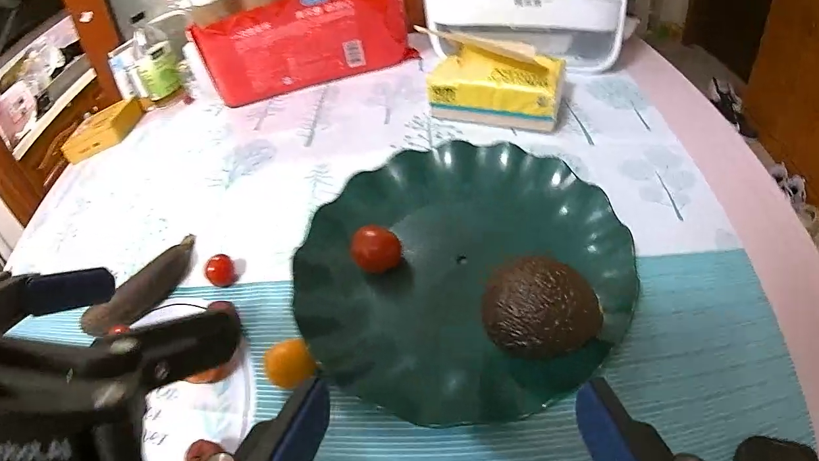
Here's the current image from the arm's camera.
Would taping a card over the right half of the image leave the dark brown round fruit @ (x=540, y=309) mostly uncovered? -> No
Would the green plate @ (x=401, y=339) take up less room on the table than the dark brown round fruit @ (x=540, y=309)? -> No
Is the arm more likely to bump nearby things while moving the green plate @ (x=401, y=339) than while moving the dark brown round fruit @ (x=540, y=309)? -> Yes
